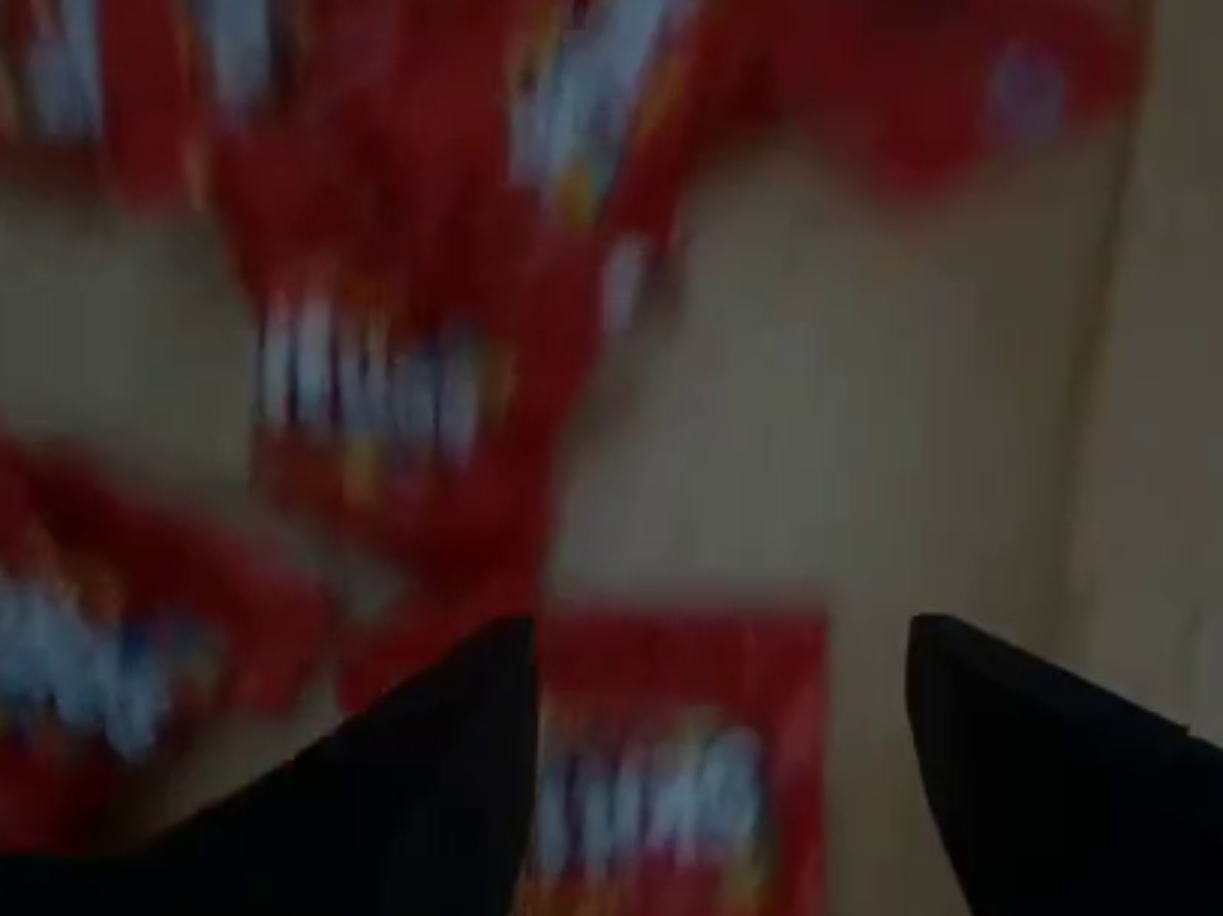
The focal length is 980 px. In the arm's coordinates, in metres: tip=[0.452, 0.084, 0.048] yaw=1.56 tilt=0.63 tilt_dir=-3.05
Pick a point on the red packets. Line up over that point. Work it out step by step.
Red packets: at (677, 770)
Spot straight below the gripper: (727, 687)
Gap right in the image ≈ -0.008 m
Gap up in the image ≈ -0.012 m
Image right, in the arm's axes = (cos(yaw), sin(yaw)) = (cos(1.56), sin(1.56)) = (0.011, 1.000)
Image up, in the arm's axes = (-sin(yaw), cos(yaw)) = (-1.000, 0.011)
Move = gap right × image right + gap up × image up = -0.008 × (0.011, 1.000) + (-0.012) × (-1.000, 0.011) = (0.012, -0.008) m
Goal = tip + move = (0.452, 0.084) + (0.012, -0.008) = (0.464, 0.076) m
Length of the move = √(0.012² + (-0.008)²) = 0.014 m
Lined up before moving (within 0.02 m)? 0.014 < 0.02, so yes
